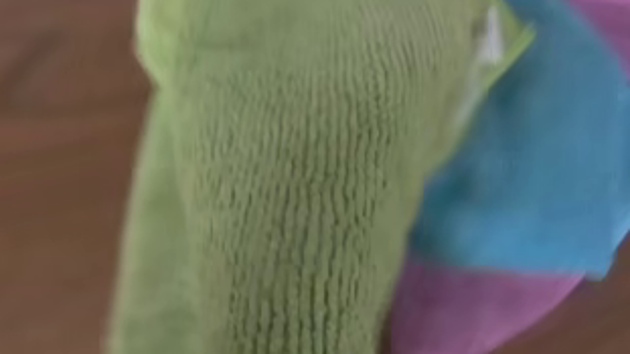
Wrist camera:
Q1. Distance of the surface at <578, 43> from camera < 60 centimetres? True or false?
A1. True.

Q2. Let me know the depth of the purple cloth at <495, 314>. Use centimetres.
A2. 27.9 centimetres or so.

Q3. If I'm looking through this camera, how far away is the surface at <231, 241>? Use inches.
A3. Roughly 4.3 inches from the viewpoint.

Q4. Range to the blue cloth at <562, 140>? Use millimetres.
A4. Looks like 274 millimetres.

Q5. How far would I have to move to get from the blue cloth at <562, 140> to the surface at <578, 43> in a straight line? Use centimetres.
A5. Straight line: 4.1 centimetres.

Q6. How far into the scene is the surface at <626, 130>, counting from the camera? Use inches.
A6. Looks like 11.8 inches.

